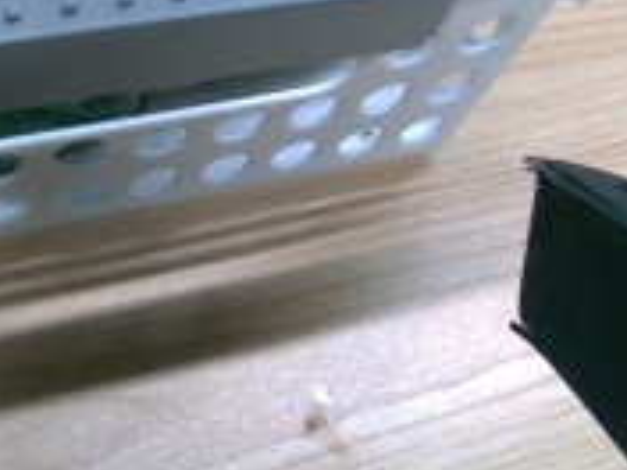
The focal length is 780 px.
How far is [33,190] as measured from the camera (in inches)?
5.14

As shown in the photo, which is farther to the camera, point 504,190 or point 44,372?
point 504,190

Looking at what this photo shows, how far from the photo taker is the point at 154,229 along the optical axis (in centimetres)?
15.5

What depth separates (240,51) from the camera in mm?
96

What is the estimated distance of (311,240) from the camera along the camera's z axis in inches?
6.43

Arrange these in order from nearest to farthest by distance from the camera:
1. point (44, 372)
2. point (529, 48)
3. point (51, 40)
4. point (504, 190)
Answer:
point (51, 40), point (44, 372), point (504, 190), point (529, 48)

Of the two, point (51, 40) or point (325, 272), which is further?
point (325, 272)

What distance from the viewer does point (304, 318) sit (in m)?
0.154

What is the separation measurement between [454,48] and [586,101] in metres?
0.077

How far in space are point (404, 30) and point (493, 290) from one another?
77 millimetres

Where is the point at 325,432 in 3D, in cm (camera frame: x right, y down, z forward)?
(0.1, 3.5, 14.4)

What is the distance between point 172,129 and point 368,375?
60 mm

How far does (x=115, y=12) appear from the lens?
8.4 cm

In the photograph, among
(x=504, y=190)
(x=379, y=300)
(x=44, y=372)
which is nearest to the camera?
(x=44, y=372)

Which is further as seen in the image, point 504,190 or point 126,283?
point 504,190

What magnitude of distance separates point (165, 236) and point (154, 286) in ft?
0.037

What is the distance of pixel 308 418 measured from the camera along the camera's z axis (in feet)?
0.475

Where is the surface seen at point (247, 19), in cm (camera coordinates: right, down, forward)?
(-0.8, -2.6, 9.1)

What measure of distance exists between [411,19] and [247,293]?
69 mm

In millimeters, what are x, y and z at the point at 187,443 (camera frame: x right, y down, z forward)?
(-22, 36, 137)

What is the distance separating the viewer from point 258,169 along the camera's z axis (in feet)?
0.505

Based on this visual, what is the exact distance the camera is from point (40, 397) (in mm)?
134

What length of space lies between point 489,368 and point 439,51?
0.062 meters
